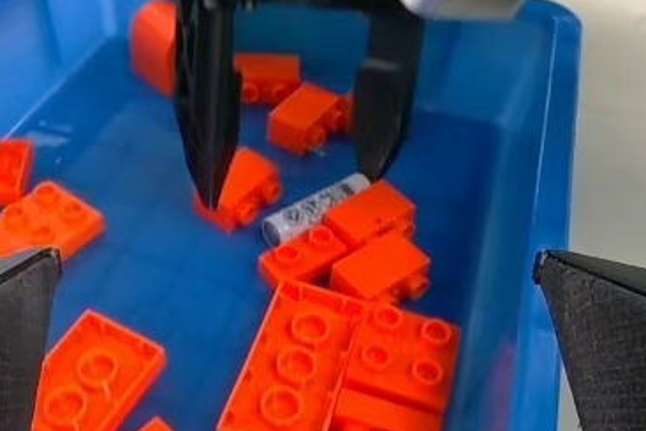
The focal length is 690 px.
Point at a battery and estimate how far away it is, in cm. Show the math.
Pixel: (303, 215)
Opposite edges: (263, 235), (368, 182)
Span in pixels = √((368 − 263)² + (235 − 182)²) = 118 px
Physical span ≈ 4.6 cm
Distance from the camera = focal length × physical span / span in pixels = 690 × 4.6 / 118 = 26.9 cm
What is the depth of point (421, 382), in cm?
19.4
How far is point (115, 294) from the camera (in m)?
0.243
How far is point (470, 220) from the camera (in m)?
0.264
